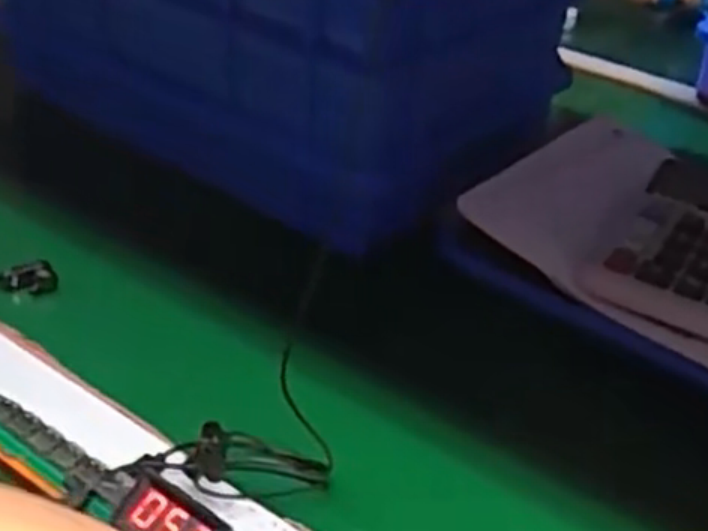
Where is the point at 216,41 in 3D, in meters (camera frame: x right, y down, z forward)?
(-0.098, -0.160, 0.701)

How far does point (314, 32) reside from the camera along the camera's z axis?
2.120 feet

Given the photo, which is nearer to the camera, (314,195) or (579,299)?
(579,299)

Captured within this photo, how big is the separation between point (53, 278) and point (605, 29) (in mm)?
837

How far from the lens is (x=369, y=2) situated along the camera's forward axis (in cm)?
60.6

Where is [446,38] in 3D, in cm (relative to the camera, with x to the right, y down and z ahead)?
(6.3, -15.6, 67.5)

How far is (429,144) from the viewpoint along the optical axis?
0.712 m

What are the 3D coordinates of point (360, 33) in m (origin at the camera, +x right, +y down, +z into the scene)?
(0.004, -0.147, 0.625)

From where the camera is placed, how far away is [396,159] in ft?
2.296

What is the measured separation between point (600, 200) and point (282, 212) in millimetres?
228

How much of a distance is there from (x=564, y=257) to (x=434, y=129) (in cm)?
13.2

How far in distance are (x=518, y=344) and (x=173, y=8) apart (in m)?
0.342

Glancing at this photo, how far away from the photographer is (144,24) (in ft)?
2.385

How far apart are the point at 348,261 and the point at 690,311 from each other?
23.8cm

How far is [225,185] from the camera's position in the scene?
2.464 ft

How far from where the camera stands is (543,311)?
65.2 centimetres

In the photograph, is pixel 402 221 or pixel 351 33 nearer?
pixel 351 33

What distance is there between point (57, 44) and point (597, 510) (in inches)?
20.42

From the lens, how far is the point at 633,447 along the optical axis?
71.3 centimetres

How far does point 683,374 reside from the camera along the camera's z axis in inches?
23.38
